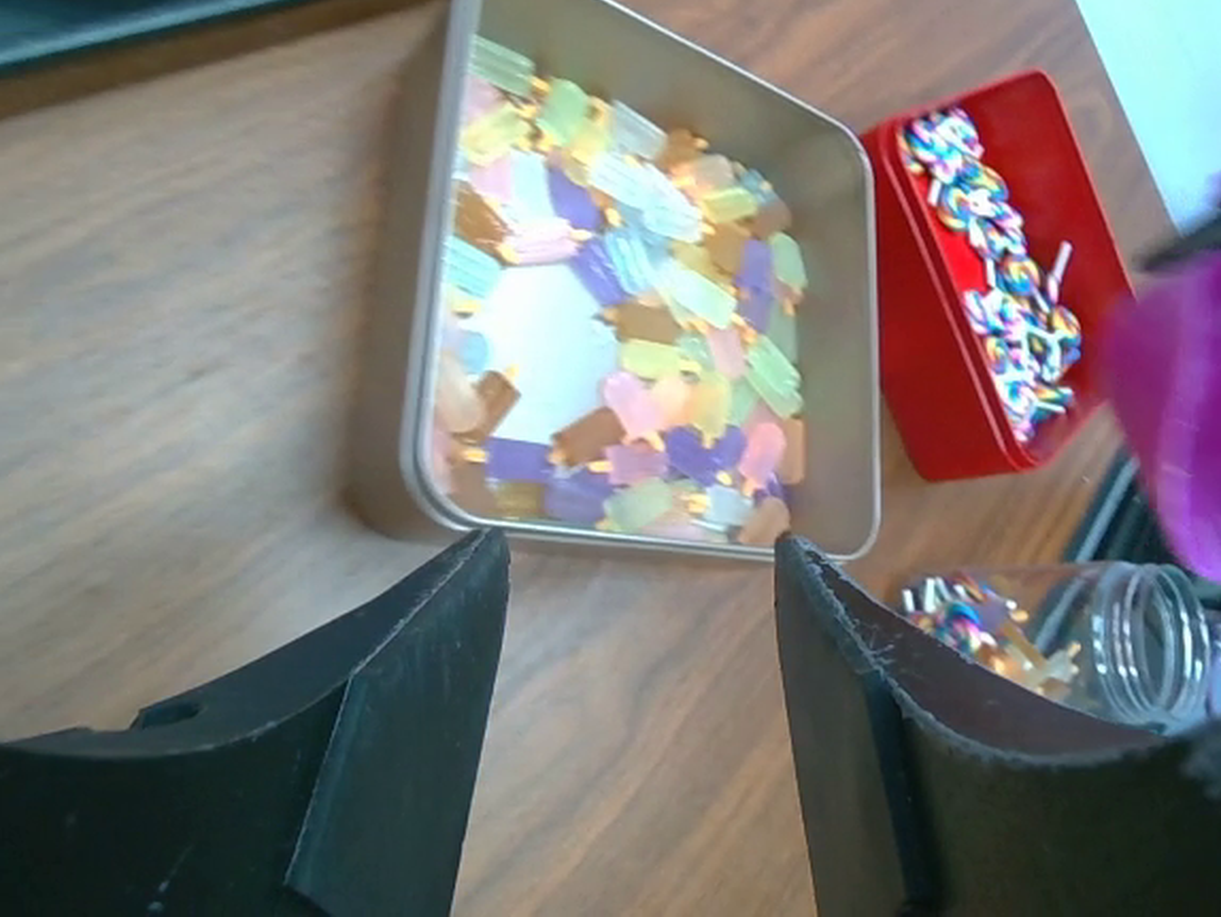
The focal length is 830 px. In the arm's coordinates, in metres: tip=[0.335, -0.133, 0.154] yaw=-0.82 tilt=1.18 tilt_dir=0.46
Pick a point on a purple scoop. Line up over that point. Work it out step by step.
Purple scoop: at (1190, 352)
Going straight down, the gripper lands at: (395, 580)
Offset right in the picture ≈ 0.150 m
Offset up in the picture ≈ 0.057 m
Picture right, in the arm's axes = (cos(yaw), sin(yaw)) = (cos(-0.82), sin(-0.82)) = (0.682, -0.731)
Picture up, in the arm's axes = (-sin(yaw), cos(yaw)) = (0.731, 0.682)
Move = offset right * picture right + offset up * picture up = 0.150 * (0.682, -0.731) + 0.057 * (0.731, 0.682) = (0.144, -0.071) m
Goal = tip + move = (0.335, -0.133) + (0.144, -0.071) = (0.479, -0.204) m
Distance to move = sqrt(0.144^2 + (-0.071)^2) = 0.161 m
Lined up to begin with (within 0.02 m)? 0.161 >= 0.02, so no
